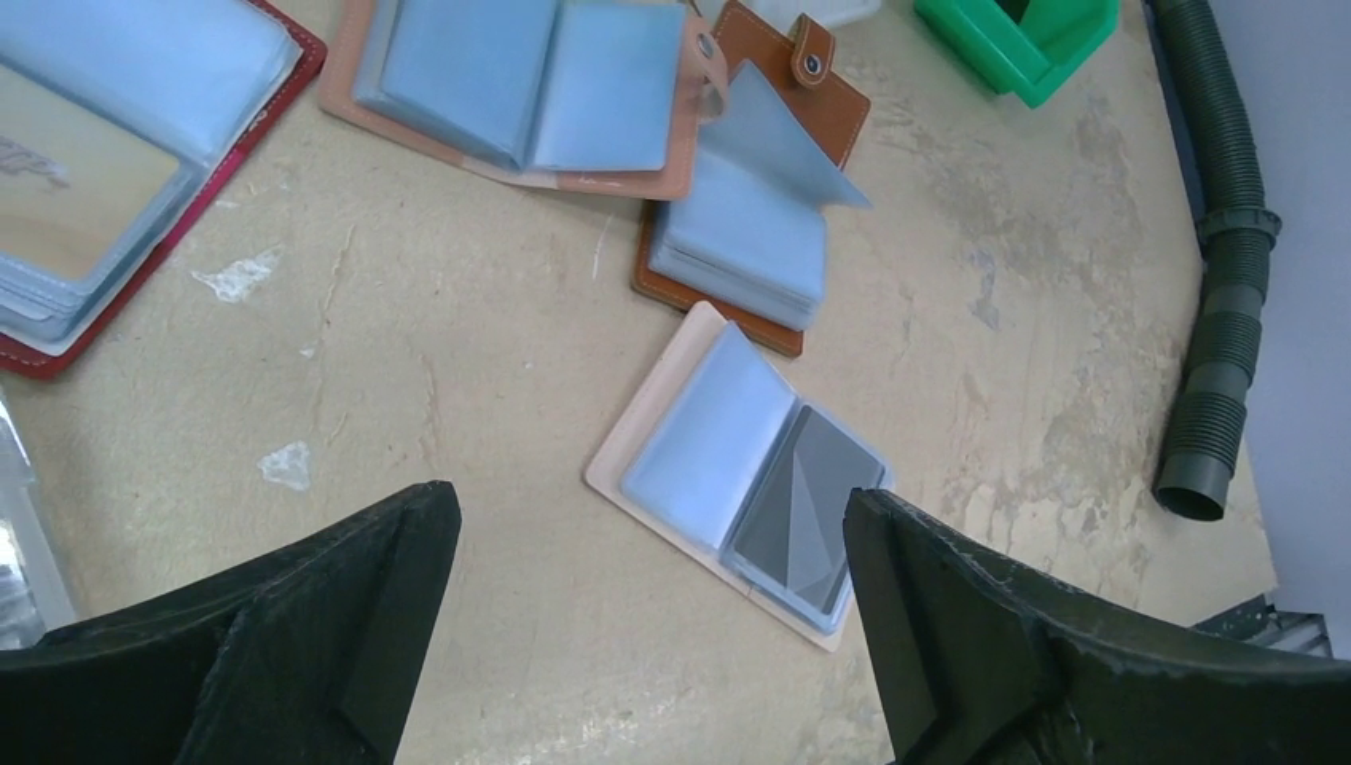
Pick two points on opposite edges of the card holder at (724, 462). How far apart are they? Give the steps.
True size ≈ 9.8 cm
Edge pixels: (703, 564), (815, 405)
Apparent size = √((815 − 703)² + (564 − 405)²) = 194 px
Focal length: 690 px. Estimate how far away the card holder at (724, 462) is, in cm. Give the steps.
Distance from the camera = focal length × true size / apparent size = 690 × 9.8 / 194 = 34.9 cm
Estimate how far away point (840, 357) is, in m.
0.39
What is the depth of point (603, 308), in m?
0.32
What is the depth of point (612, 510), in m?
0.30
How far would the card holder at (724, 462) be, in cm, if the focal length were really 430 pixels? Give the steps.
Distance from the camera = focal length × true size / apparent size = 430 × 9.8 / 194 = 21.7 cm
